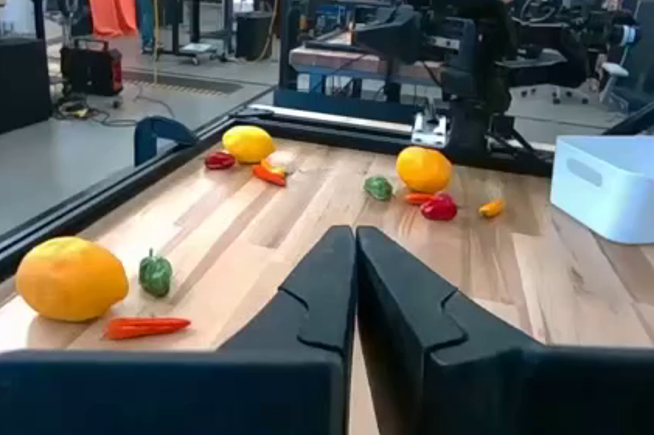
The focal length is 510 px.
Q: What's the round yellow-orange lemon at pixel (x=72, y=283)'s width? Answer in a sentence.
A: Measured across, the round yellow-orange lemon at pixel (x=72, y=283) comes to 3 inches.
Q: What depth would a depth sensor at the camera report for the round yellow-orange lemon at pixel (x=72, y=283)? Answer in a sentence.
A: Seen from the camera, the round yellow-orange lemon at pixel (x=72, y=283) lies at a depth of 13 inches.
